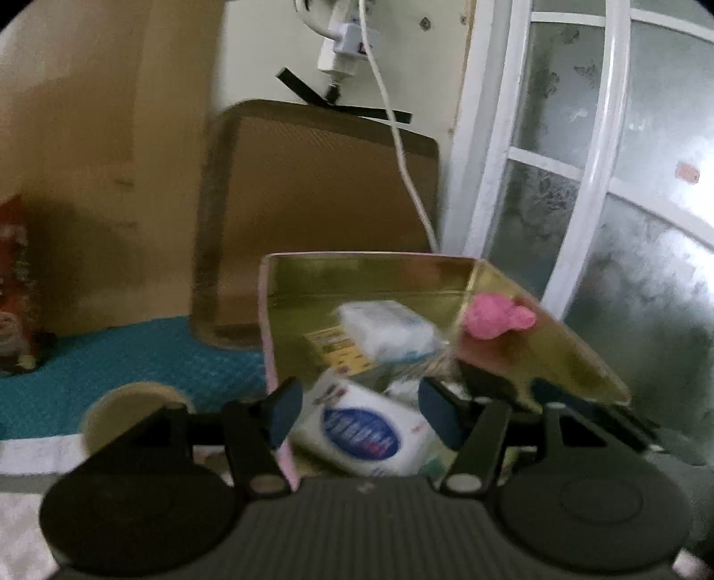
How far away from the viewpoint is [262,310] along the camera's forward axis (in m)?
0.26

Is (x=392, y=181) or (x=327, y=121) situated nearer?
(x=327, y=121)

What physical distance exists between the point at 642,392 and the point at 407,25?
0.62 meters

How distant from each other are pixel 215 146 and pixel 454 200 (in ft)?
1.30

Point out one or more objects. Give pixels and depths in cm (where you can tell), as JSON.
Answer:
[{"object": "brown board", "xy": [321, 188], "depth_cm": 40.4}, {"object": "paper cup", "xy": [134, 402], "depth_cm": 17.3}, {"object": "blue oval label", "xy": [366, 433], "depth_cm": 21.7}, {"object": "window", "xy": [603, 156]}, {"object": "pink soft toy", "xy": [496, 317], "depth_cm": 36.3}, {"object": "teal mat", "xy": [134, 362], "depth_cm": 27.8}]

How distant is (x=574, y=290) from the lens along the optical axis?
399mm

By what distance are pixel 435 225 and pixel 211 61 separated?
16.97 inches

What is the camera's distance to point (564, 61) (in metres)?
0.33

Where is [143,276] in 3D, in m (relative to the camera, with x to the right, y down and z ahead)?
(-0.277, -0.036, 0.349)

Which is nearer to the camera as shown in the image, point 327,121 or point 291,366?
point 291,366

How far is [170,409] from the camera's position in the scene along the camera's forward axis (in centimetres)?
8.3

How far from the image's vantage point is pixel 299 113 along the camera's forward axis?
1.148 feet

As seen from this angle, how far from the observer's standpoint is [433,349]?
0.31 metres

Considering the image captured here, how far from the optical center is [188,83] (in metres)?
0.27

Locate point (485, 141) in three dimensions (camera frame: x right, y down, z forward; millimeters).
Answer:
(207, -279, 492)

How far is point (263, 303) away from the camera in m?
0.27

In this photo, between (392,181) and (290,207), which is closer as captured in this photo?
(290,207)

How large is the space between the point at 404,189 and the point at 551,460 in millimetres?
447
